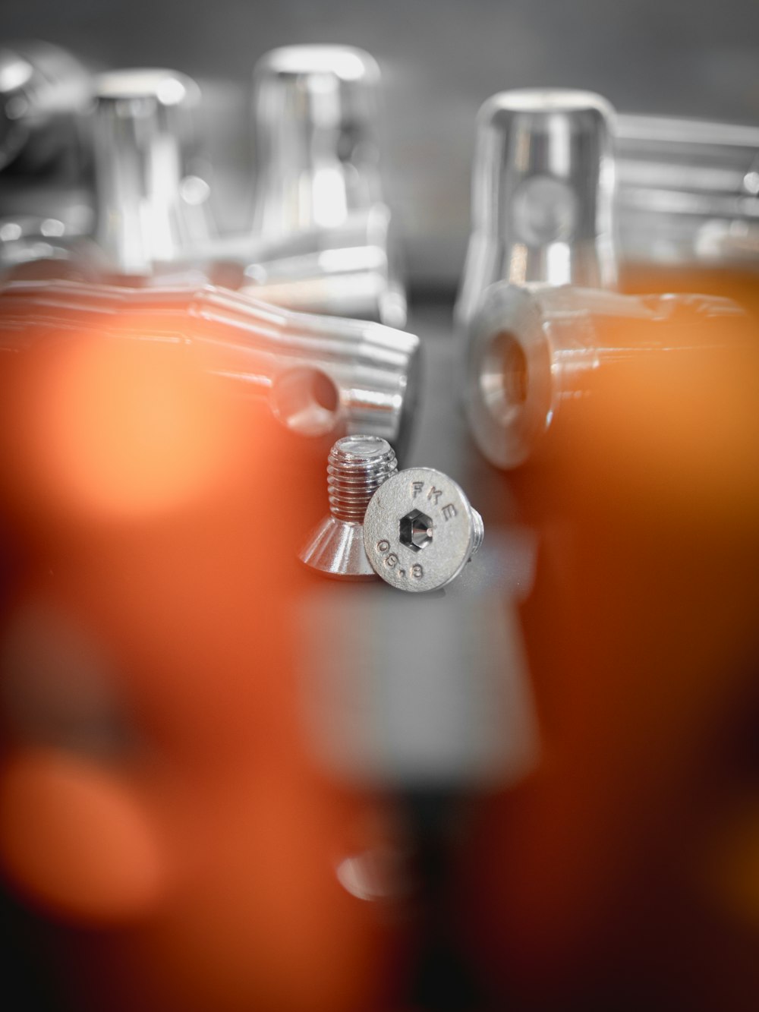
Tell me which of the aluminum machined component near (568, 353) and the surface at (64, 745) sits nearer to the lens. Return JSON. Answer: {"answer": "surface at (64, 745)"}
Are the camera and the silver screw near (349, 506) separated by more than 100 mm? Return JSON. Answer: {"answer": true}
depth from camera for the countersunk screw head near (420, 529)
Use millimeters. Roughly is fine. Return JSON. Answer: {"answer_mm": 167}
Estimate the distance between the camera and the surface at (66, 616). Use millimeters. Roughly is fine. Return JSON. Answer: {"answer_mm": 164}
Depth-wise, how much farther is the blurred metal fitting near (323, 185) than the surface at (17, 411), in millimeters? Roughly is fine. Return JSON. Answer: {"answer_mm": 59}
